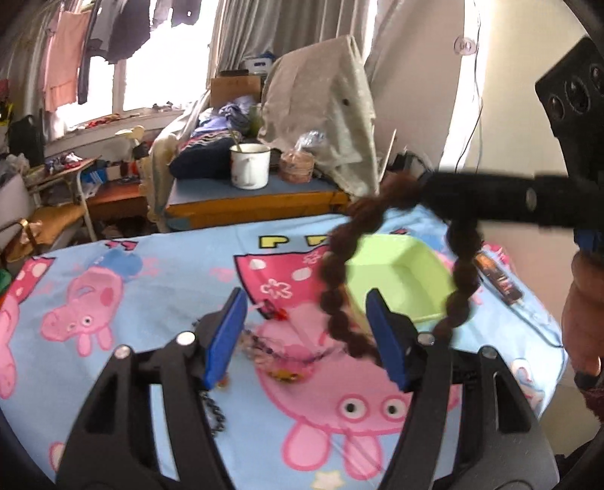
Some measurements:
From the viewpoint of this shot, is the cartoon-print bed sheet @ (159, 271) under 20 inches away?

Yes

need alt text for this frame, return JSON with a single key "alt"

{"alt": "Wrist camera view of a black gripper with blue fingertips over a blue cartoon-print sheet, in a cluttered room with a window"}

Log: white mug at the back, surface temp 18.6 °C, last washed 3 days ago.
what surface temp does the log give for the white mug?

18.6 °C

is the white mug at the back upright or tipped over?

upright

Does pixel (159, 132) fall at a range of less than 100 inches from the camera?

Yes

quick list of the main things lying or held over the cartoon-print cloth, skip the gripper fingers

green tray, beaded strings, brown bead loop

